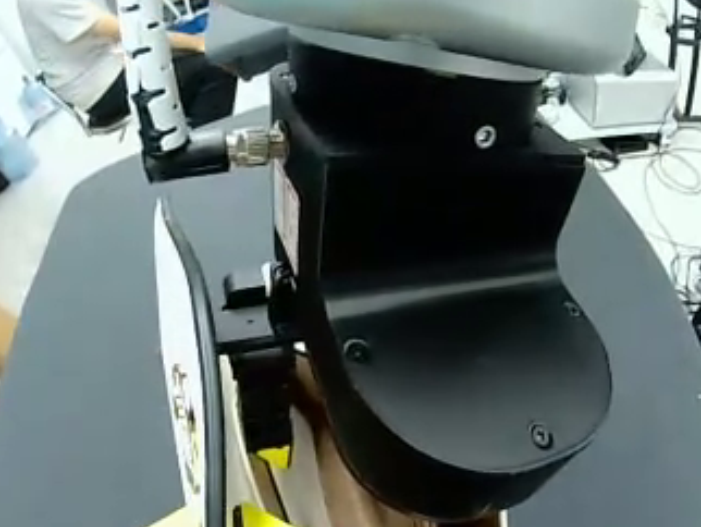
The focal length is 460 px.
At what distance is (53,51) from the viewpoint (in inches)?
48.48

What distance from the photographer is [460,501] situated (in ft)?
0.288

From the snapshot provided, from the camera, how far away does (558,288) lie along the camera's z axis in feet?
0.388

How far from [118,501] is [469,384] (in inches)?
13.01

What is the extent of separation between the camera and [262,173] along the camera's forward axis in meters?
0.545

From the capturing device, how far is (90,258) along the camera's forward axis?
518mm

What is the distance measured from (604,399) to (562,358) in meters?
0.015

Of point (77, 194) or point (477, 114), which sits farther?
point (77, 194)

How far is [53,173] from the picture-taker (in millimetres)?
2715

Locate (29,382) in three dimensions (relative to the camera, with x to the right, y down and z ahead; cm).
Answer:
(-34.4, 12.2, 39.9)

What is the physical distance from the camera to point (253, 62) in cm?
97.4

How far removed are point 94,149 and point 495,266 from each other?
3252 mm

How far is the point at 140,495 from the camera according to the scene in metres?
0.297

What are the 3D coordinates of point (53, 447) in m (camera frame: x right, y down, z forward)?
(-0.271, 0.168, 0.338)

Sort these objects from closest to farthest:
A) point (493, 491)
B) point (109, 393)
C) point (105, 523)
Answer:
point (493, 491), point (105, 523), point (109, 393)

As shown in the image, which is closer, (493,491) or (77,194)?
(493,491)

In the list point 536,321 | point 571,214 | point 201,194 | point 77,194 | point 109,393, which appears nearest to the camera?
point 536,321

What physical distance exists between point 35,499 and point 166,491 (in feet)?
0.477

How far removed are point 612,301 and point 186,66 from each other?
4.837ft

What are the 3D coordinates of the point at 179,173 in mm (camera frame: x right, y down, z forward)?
(-40, -23, 105)

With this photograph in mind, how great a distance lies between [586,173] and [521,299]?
0.409m

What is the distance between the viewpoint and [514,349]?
101mm

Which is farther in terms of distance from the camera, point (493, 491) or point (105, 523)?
point (105, 523)
